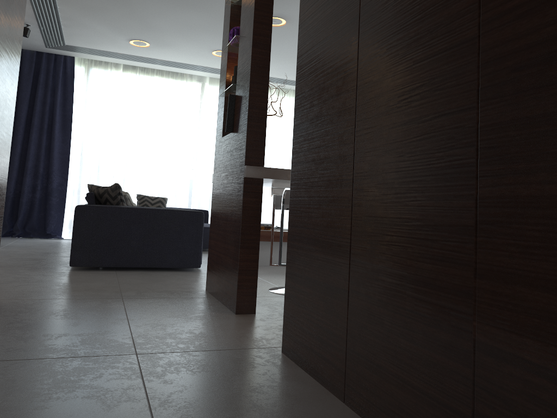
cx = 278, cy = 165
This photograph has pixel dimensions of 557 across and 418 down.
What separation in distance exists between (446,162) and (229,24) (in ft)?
7.76

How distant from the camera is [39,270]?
3589 millimetres

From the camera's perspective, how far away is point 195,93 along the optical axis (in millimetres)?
7492

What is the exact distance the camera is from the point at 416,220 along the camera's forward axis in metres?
1.12

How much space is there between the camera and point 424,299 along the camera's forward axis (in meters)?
1.08

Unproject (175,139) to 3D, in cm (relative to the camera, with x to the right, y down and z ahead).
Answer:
(-157, -41, 734)

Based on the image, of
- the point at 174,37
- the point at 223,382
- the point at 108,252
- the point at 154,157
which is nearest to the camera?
the point at 223,382

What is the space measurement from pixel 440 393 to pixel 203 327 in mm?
1341

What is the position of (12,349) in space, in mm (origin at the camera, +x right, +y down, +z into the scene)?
(-932, 642, 1682)

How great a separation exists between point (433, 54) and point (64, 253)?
4613 millimetres

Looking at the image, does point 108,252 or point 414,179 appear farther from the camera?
point 108,252

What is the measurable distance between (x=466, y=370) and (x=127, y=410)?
85 centimetres

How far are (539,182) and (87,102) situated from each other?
22.6ft

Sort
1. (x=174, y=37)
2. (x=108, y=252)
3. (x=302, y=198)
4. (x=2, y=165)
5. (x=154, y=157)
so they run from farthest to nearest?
(x=154, y=157) > (x=174, y=37) > (x=108, y=252) > (x=2, y=165) > (x=302, y=198)

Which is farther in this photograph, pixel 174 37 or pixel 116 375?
pixel 174 37

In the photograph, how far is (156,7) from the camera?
4.94 metres

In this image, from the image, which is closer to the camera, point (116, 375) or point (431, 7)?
point (431, 7)

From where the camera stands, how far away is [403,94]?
122 cm

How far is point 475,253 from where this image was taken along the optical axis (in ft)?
3.09

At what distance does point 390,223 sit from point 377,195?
10 centimetres

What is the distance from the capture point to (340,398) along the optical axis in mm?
1386

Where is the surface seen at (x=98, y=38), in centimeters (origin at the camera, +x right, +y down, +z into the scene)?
(-224, -159, 597)

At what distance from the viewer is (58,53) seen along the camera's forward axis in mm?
6688
